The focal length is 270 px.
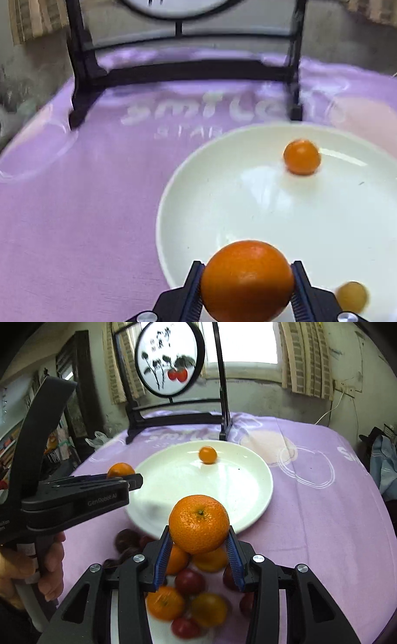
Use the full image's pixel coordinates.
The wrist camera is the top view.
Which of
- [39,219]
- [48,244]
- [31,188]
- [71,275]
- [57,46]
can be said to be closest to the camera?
[71,275]

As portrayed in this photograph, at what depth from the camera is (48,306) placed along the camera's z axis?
0.18 meters

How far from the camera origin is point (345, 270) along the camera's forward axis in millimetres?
179

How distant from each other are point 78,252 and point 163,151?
0.15 meters

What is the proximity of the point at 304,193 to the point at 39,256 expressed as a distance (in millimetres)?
276

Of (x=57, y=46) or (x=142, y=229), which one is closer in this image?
(x=142, y=229)

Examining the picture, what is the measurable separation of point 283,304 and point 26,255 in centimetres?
25.6

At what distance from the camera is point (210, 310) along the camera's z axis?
0.10 metres

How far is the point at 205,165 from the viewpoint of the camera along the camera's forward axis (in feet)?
0.86

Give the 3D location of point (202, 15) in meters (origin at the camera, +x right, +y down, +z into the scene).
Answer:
(-0.002, -0.201, 0.330)

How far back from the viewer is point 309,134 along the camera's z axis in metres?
0.28

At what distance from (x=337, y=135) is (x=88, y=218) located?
283 millimetres

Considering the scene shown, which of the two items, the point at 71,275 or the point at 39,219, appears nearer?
the point at 71,275

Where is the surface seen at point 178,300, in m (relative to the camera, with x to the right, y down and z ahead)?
(-0.009, 0.050, 0.087)

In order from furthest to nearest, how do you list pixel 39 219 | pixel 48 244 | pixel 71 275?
pixel 39 219 → pixel 48 244 → pixel 71 275

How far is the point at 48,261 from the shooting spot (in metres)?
0.22

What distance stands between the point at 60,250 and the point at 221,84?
1.120 ft

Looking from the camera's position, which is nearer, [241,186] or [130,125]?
[241,186]

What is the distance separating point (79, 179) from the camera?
29.7 centimetres

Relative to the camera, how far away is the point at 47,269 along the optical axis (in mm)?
212

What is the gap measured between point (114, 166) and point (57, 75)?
3.455ft

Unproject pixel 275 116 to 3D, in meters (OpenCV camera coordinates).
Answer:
(0.103, -0.063, 0.356)

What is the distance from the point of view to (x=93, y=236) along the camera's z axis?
0.777ft
